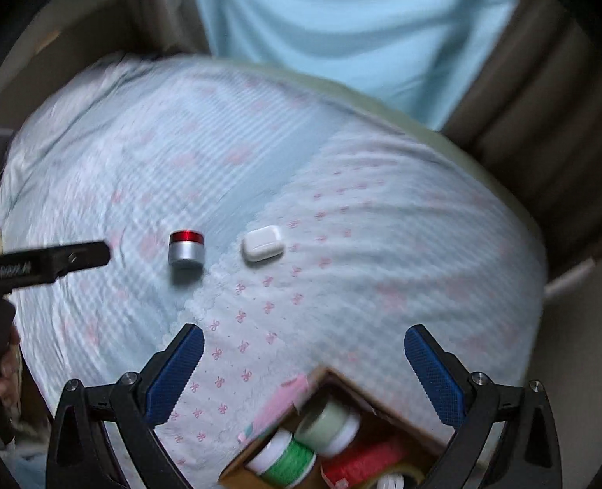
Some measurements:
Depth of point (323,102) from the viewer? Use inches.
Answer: I'd estimate 18.3in.
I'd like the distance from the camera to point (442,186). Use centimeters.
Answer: Its depth is about 38.8cm.
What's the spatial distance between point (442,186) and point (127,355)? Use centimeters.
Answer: It comes to 60.9cm.
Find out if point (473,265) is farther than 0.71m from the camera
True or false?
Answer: False
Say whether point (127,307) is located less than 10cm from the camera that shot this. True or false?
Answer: False
